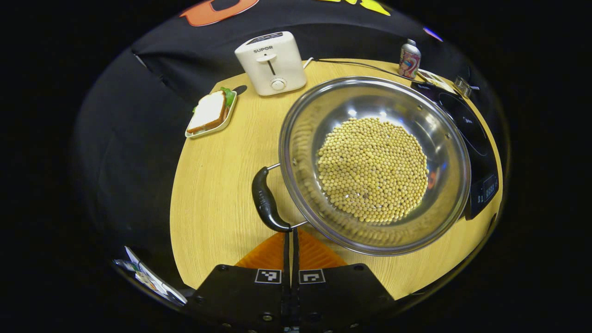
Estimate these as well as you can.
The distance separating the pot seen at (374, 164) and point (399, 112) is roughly 124mm.
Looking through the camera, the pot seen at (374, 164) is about 188mm away.
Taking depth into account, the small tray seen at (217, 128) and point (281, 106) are 141mm apart.
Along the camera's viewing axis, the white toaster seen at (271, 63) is 201mm out.
